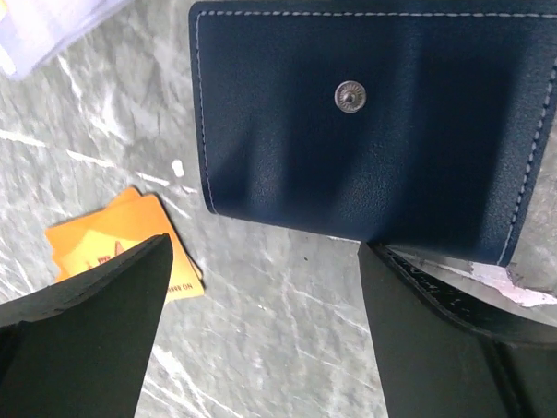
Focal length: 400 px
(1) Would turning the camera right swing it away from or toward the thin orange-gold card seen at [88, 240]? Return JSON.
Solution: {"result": "away from"}
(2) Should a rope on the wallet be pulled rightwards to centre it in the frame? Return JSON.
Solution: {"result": "no"}
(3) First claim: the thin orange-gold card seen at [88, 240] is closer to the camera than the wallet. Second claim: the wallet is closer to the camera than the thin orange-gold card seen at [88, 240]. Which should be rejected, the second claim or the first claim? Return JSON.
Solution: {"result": "the first claim"}
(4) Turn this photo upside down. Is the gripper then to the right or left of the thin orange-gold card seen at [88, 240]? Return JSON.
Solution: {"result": "left"}
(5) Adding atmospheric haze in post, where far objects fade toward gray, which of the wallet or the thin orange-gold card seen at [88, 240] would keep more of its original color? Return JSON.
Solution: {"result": "the wallet"}
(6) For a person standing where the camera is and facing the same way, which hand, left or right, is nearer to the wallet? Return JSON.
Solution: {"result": "right"}
